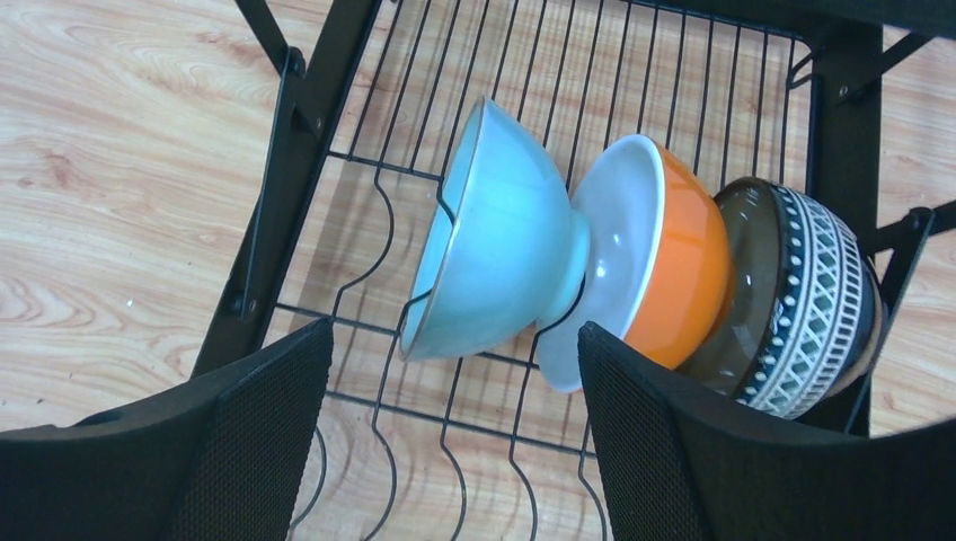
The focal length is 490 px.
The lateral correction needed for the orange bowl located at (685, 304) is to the right.
